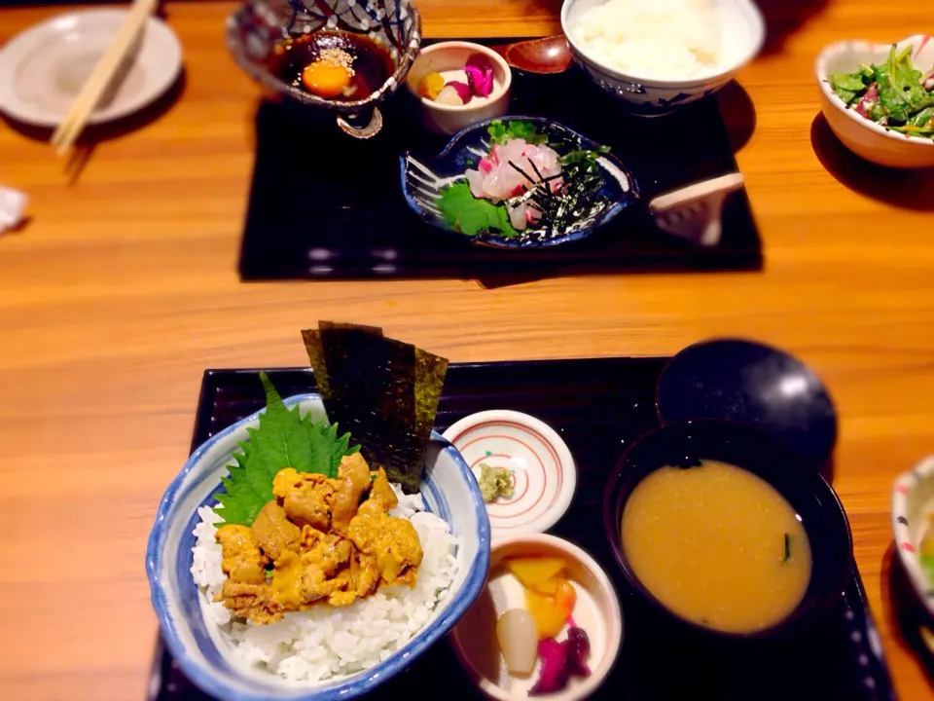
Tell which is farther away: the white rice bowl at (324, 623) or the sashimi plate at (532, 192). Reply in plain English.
The sashimi plate lies farther out.
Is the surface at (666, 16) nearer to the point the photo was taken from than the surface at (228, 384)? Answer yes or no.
no
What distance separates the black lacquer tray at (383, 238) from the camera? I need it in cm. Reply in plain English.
Around 60.8 centimeters.
